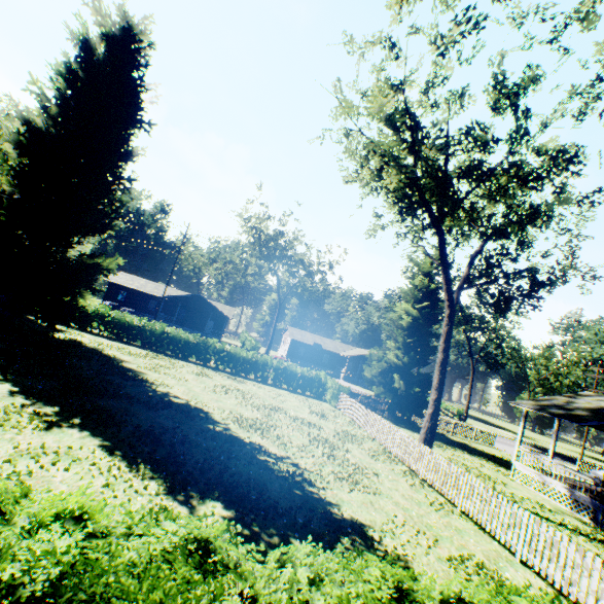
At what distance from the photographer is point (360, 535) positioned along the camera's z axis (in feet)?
26.6

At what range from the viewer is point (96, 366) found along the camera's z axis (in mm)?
15858

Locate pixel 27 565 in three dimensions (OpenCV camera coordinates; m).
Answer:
(-2.25, 2.16, 2.65)

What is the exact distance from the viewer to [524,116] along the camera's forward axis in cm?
1451

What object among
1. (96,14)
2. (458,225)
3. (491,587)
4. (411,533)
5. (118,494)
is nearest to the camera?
(491,587)

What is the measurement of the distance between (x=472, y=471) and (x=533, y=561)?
1107 centimetres

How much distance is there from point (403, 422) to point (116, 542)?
31.2m

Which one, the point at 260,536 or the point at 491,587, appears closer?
the point at 491,587

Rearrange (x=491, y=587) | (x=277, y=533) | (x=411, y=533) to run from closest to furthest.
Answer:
(x=491, y=587), (x=277, y=533), (x=411, y=533)

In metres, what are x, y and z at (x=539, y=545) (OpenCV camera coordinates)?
(6.45, 6.63, 9.22)

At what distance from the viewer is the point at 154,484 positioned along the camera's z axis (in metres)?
7.51

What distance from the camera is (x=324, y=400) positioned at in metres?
28.5

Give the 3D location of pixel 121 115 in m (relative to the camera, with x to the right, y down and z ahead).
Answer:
(-10.47, -10.81, 18.70)

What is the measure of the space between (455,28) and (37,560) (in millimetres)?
19318

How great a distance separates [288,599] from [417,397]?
98.5 ft

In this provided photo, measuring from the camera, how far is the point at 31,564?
9.00ft

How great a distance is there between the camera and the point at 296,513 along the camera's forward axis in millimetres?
8274

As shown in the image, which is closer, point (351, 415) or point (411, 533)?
point (411, 533)

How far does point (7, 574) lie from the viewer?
8.30ft

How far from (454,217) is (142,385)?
1768 centimetres

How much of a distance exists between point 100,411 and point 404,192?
17949 mm

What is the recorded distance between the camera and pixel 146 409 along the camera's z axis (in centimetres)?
1226

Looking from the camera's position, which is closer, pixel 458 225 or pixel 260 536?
pixel 260 536
